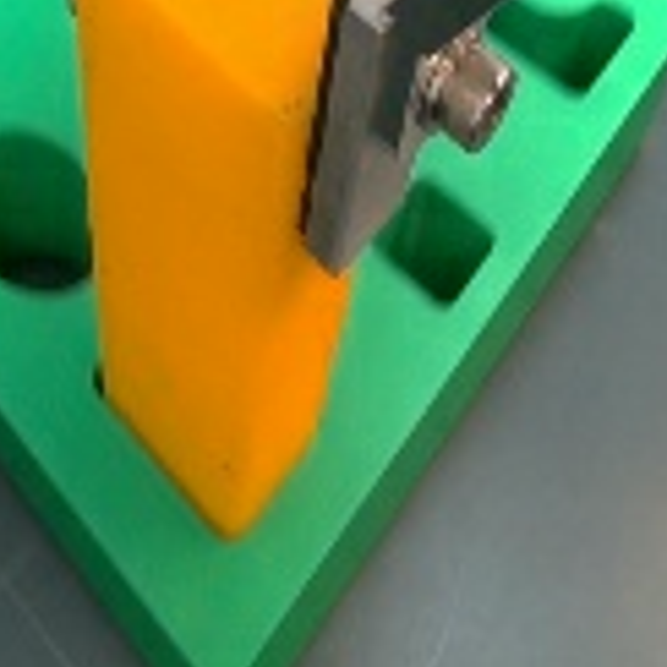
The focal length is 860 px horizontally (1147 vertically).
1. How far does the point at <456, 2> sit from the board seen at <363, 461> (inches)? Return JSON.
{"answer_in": 5.1}
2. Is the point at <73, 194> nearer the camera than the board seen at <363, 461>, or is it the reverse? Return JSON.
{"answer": "board seen at <363, 461>"}
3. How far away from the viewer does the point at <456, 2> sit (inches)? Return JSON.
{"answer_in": 4.0}
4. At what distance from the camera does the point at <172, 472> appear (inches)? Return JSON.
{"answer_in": 8.2}
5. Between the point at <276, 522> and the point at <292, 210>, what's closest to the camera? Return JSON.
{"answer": "point at <292, 210>"}
